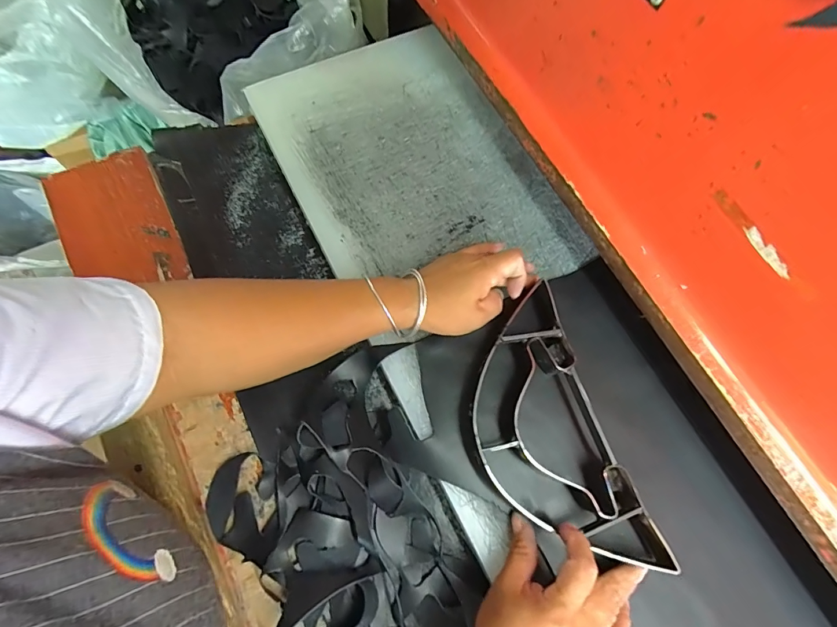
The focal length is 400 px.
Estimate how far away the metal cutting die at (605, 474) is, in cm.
36.0
